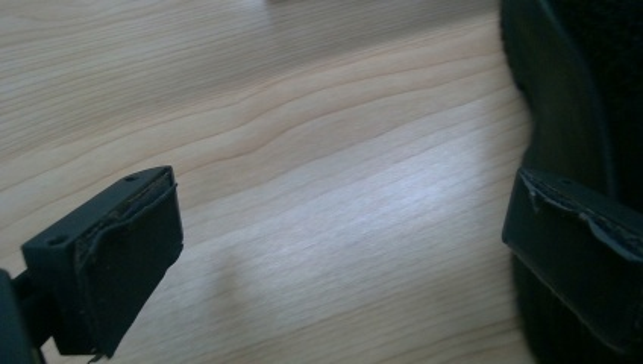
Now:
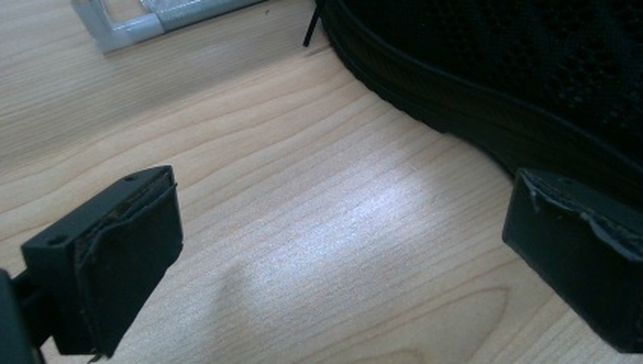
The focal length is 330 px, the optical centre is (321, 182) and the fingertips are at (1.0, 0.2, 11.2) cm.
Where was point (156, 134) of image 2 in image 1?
[334, 83]
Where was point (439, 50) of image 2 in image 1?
out of view
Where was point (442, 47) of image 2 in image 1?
out of view
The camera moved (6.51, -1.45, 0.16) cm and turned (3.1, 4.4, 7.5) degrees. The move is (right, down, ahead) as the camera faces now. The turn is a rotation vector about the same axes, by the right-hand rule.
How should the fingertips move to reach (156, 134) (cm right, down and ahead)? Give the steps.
Match in image 1: (334, 83)
Lens distortion: small
With the camera's turn undone = (334, 83) rotated by (-3.1, -4.4, -7.5) degrees = (297, 103)
Disparity in x = 297 - 156 = 141 px
Pixels from centre = 297 - 321 = -24 px
Depth = (focal length * move right - pixels from centre * move ahead) / disparity = (330 * 6.51 - (-24) * 0.16) / 141 = (2148.3 - (-3.84)) / 141 = 2152.14 / 141 = 15.3 cm
Right of the camera = (x - centre x) * depth / focal length = (156 - 321) * 15.3 / 330 = -7.7 cm
Down from the camera = (y - centre y) * depth / focal length = (134 - 182) * 15.3 / 330 = -2.2 cm
From the fingertips = (right, down, depth) - fingertips = (-7.7, -2.2, 15.3) - (1.0, 0.2, 11.2) = (-8.7, -2.4, 4.1) cm
Would closing now pinch that exact spot? no
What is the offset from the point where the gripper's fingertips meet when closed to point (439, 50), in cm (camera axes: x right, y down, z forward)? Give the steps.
Match in image 1: out of view, so can't triangulate
Depth: about 13.1 cm
Right of the camera = (x - centre x) * depth / focal length = (439 - 321) * 13.1 / 330 = 4.7 cm
Down from the camera = (y - centre y) * depth / focal length = (50 - 182) * 13.1 / 330 = -5.2 cm
From the fingertips = (right, down, depth) - fingertips = (4.7, -5.2, 13.1) - (1.0, 0.2, 11.2) = (3.7, -5.4, 1.9) cm
Would closing now pinch that exact spot? no
